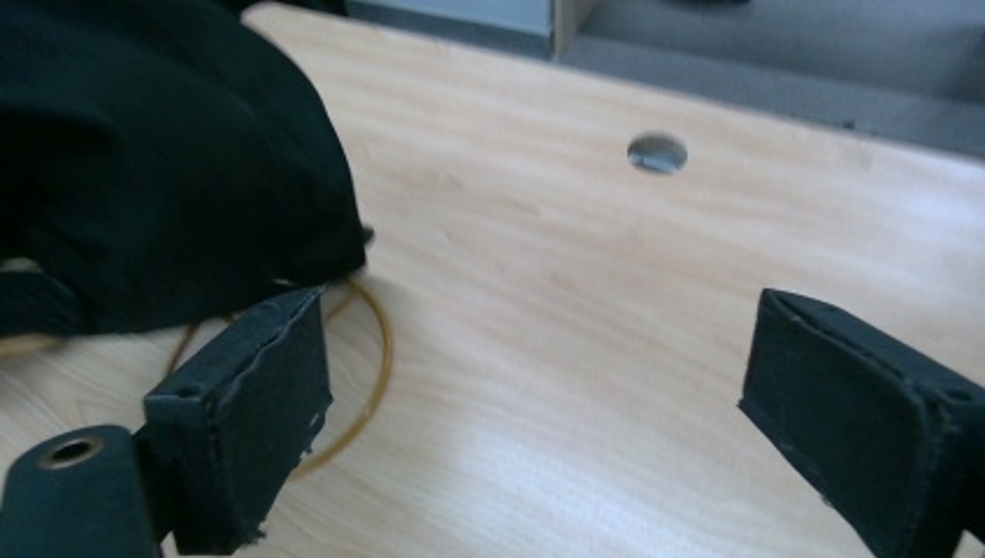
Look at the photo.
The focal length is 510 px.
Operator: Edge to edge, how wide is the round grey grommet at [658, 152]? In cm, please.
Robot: 5.0 cm
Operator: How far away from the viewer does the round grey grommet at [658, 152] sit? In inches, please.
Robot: 17.4 in
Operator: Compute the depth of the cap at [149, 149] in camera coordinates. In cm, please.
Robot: 13.5 cm
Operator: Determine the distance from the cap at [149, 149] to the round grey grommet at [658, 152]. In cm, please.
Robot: 39.6 cm
